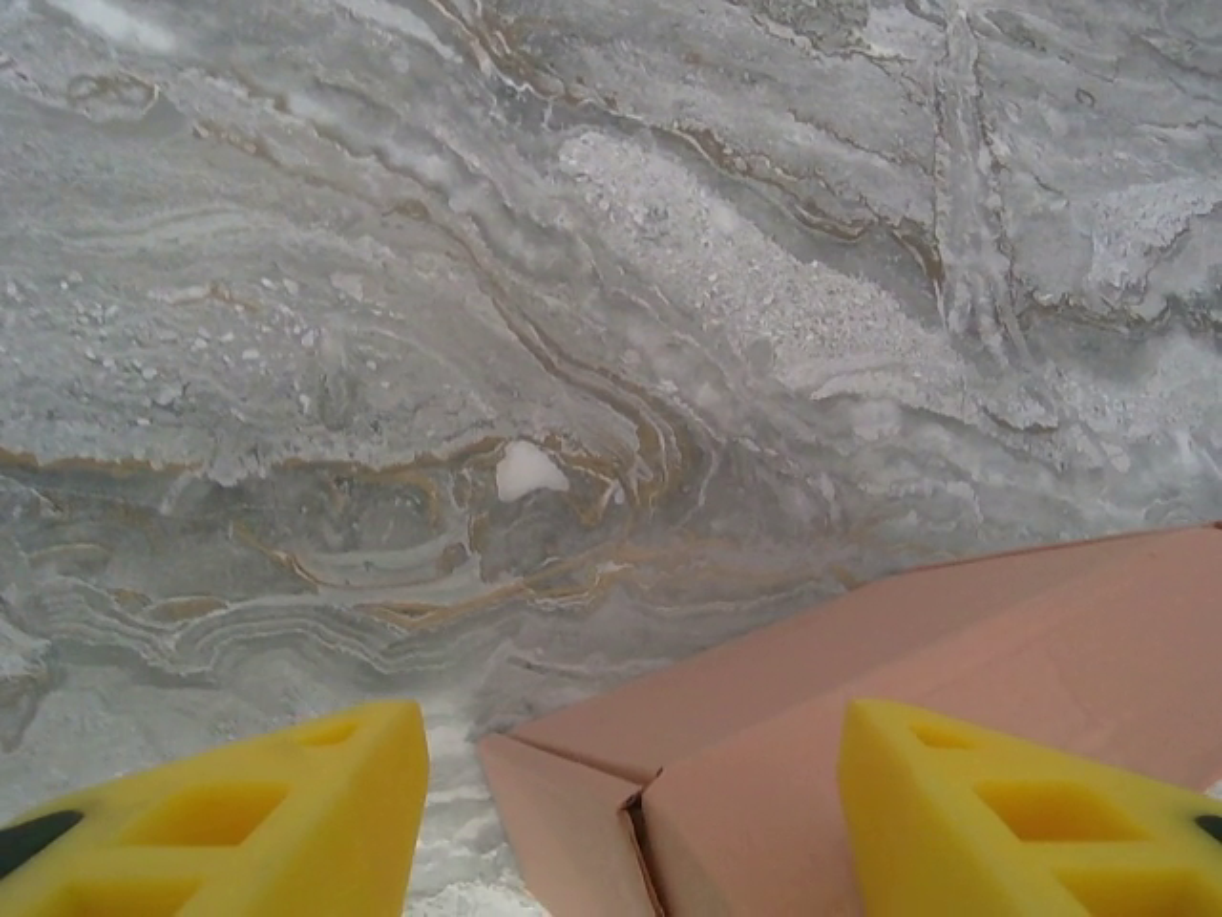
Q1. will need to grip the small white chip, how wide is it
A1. about 0.019 m

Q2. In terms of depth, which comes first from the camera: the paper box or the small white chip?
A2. the paper box

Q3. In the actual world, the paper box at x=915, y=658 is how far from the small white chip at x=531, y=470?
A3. about 0.125 m

